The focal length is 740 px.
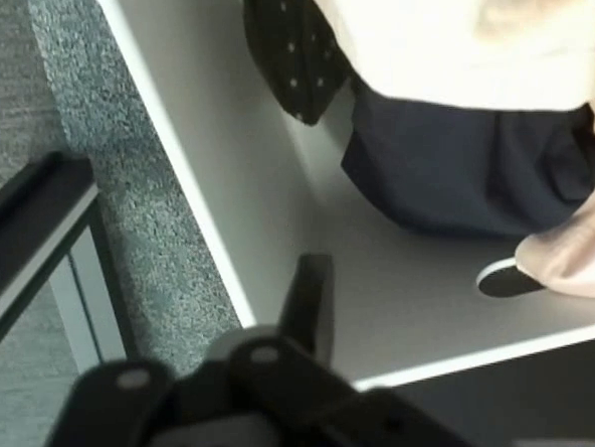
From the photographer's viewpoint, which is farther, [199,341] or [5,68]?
[199,341]

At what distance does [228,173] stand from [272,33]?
0.330 feet

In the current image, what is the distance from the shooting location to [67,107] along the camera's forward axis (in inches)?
45.04

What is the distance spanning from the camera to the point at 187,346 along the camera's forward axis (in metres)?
1.34

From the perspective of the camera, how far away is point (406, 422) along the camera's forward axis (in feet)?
0.30

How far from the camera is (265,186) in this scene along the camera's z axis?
0.36m

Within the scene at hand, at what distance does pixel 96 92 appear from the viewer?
1129 millimetres

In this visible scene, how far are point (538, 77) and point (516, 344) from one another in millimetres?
110

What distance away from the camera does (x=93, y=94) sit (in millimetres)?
1131

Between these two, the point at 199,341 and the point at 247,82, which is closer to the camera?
the point at 247,82

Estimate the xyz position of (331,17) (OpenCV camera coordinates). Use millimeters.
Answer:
(13, -78, 275)

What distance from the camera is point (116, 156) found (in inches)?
46.26

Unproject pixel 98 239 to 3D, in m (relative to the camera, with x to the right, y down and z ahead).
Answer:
(-0.308, 0.023, 1.221)

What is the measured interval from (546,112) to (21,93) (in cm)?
101.9

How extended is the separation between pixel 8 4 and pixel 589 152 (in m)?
1.00

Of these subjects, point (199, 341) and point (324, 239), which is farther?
point (199, 341)

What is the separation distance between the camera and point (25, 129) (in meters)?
1.17

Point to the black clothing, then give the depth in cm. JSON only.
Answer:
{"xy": [471, 164], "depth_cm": 28.8}
